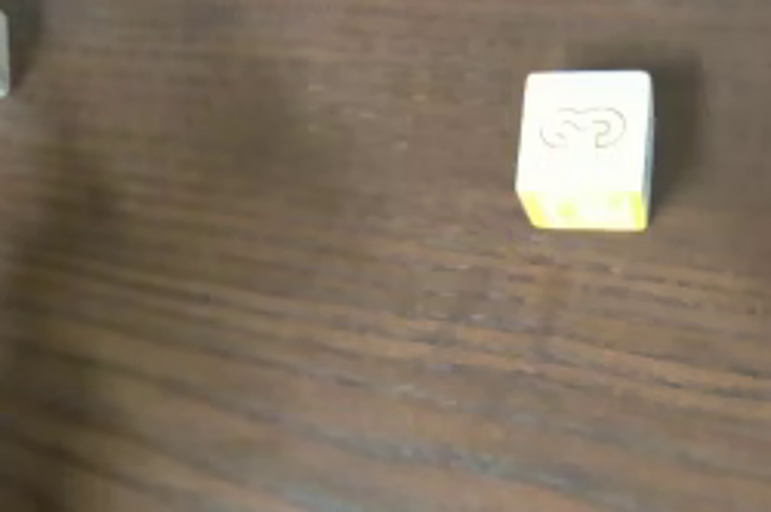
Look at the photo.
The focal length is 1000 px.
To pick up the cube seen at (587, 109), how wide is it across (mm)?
About 31 mm.

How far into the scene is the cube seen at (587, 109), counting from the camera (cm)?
About 23.7 cm.

